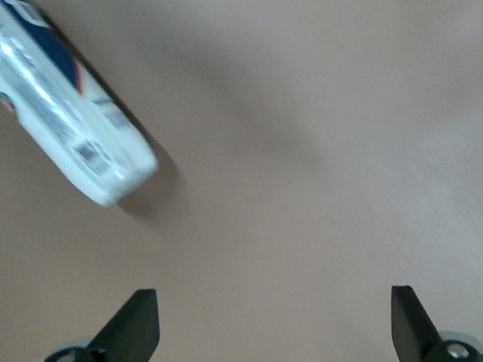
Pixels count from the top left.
Determine the lateral and vertical displacement of the end effector required to align it with the can in the end effector's frame.
Answer: Needs 20.9 cm to the left and 9.9 cm up to point at the can.
If we only count the gripper's forward direction, how far is the can from the fingertips?
Answer: Roughly 18.1 cm ahead of the tips.
